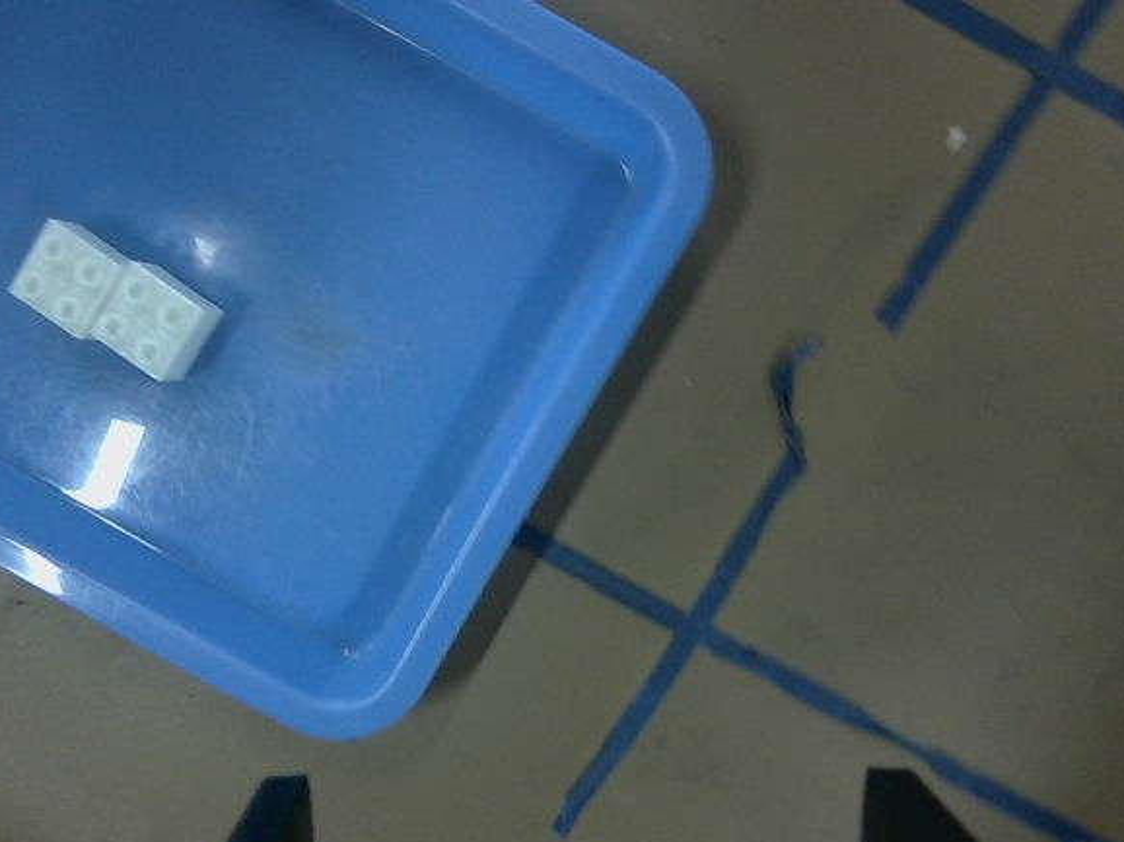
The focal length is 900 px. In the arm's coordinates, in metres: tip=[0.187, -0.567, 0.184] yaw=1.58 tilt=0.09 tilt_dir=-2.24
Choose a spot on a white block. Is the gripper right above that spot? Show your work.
White block: at (69, 273)
Going straight down, the gripper lands at: (583, 589)
Error right in the image: about -0.183 m
Error up in the image: about 0.124 m
Image right, in the arm's axes = (cos(yaw), sin(yaw)) = (cos(1.58), sin(1.58)) = (-0.009, 1.000)
Image up, in the arm's axes = (-sin(yaw), cos(yaw)) = (-1.000, -0.009)
Move = error right * image right + error up * image up = -0.183 * (-0.009, 1.000) + 0.124 * (-1.000, -0.009) = (-0.122, -0.184) m
New position = tip + move = (0.187, -0.567) + (-0.122, -0.184) = (0.065, -0.751) m
Distance to move = sqrt((-0.122)^2 + (-0.184)^2) = 0.221 m
Lined up (within 0.02 m)? 0.221 >= 0.02, so no
